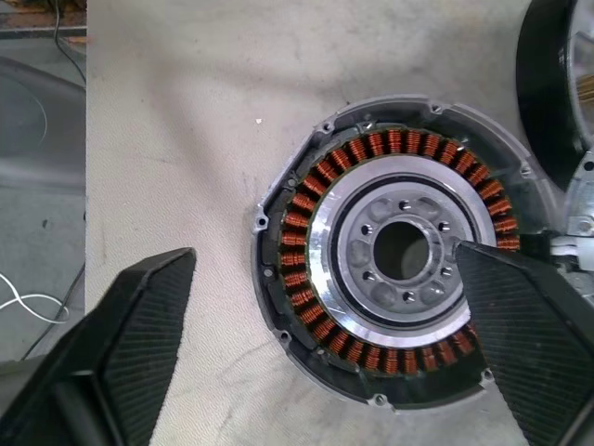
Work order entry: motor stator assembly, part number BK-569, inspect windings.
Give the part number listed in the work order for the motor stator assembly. Part number BK-569
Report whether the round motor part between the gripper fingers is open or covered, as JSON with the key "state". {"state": "open"}
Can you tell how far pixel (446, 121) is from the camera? 4.7 inches
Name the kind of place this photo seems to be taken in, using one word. Workshop
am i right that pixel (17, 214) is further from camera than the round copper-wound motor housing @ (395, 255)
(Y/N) Y
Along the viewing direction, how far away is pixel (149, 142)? 5.2 inches
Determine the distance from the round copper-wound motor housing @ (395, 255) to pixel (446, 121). 1.8 inches
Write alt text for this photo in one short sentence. A robot gripper's two dark ridged fingers reach toward an open round motor with a ring of copper windings.
